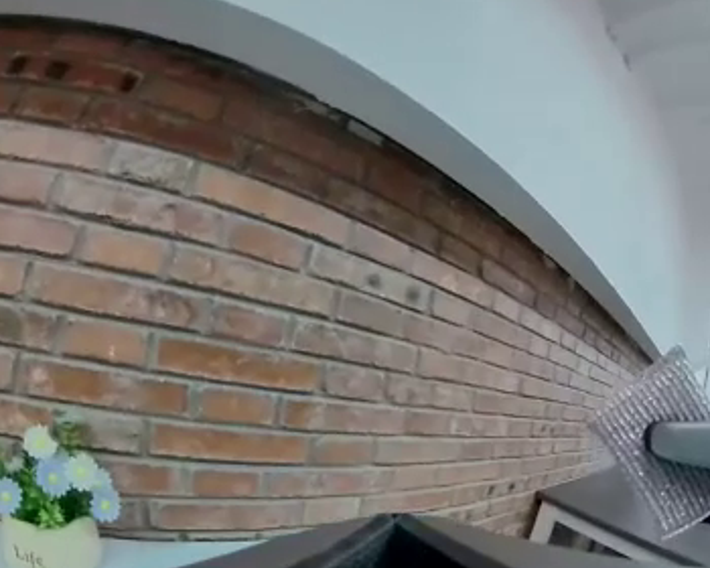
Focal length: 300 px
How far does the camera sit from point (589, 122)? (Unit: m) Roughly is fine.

Depth: 0.70 m.

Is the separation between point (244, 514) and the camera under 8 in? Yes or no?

no

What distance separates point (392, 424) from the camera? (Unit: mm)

I'd estimate 503 mm.

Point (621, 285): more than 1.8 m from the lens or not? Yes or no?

no

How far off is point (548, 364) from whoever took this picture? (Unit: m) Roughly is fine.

Close to 0.76 m.

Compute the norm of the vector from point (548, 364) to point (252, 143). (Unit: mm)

roughly 879 mm

